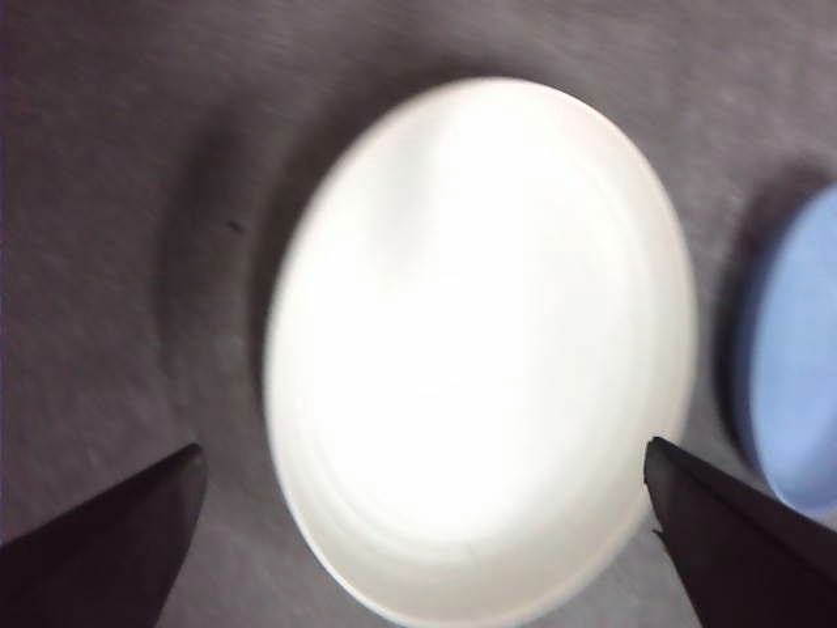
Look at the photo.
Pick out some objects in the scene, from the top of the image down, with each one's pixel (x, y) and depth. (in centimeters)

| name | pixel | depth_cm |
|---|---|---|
| white oval bowl | [481, 322] | 24.3 |
| blue bowl | [786, 382] | 36.9 |

